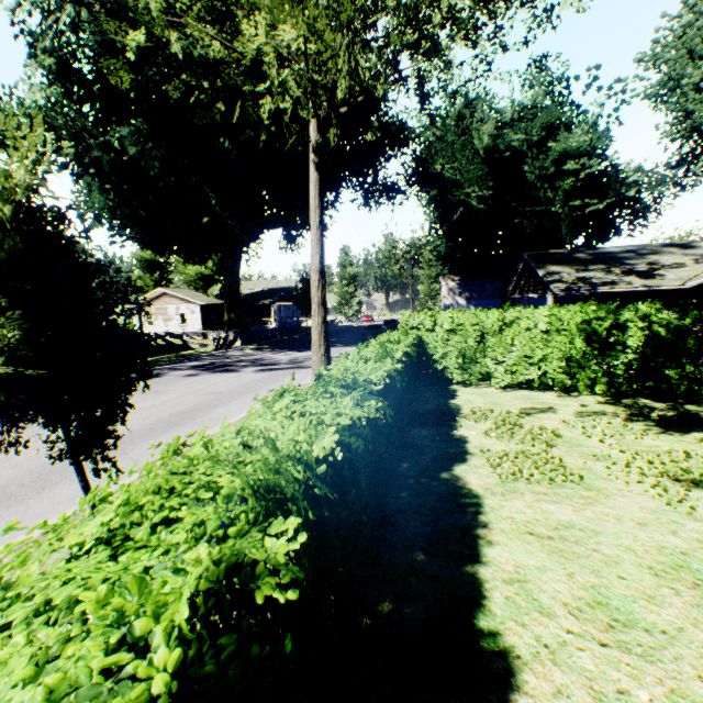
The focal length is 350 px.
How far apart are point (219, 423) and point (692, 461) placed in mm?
11287

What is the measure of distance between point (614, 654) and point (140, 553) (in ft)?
13.8

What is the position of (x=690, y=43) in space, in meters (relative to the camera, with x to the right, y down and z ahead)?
(18.03, -16.39, 18.70)

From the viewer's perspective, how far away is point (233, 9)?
14.8 meters

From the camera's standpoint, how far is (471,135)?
3375 centimetres

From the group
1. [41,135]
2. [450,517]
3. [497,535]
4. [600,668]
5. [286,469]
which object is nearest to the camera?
[286,469]

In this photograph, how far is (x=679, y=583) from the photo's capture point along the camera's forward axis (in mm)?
4008

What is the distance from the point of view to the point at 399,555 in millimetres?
4660

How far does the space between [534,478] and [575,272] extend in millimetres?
13102

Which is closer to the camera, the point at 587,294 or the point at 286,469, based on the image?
the point at 286,469

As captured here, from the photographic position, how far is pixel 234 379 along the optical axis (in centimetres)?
1723

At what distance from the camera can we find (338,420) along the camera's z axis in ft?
11.2

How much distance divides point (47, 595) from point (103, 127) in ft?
102

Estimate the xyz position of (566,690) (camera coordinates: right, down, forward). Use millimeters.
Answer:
(1815, 2864, 2971)

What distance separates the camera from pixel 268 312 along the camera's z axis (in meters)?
61.7

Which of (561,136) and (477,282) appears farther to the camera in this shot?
(477,282)

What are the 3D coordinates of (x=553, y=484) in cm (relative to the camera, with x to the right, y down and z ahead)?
(358, 237, 625)

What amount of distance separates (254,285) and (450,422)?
73302 millimetres

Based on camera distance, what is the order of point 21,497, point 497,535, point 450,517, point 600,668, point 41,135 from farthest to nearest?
point 21,497, point 450,517, point 497,535, point 41,135, point 600,668

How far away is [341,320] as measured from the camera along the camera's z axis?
222 ft

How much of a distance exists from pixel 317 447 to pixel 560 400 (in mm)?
10993

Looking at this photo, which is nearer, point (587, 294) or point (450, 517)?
point (450, 517)

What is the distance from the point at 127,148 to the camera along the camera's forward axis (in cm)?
2069
